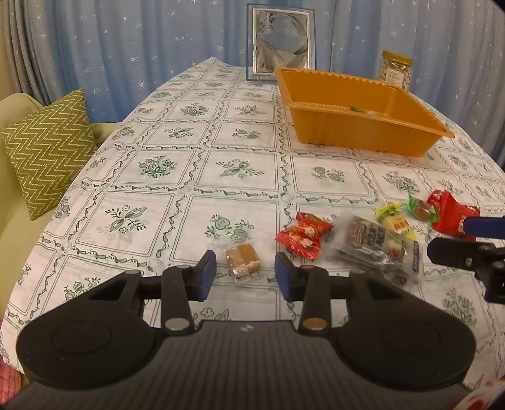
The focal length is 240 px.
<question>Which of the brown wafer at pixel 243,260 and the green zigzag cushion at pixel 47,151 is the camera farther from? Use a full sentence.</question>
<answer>Comparing the green zigzag cushion at pixel 47,151 and the brown wafer at pixel 243,260, the more distant object is the green zigzag cushion.</answer>
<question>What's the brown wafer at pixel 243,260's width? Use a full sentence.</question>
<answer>Measured across, the brown wafer at pixel 243,260 comes to 23 millimeters.</answer>
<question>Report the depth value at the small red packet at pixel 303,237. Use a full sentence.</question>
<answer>The small red packet at pixel 303,237 sits 173 millimeters from the camera.</answer>
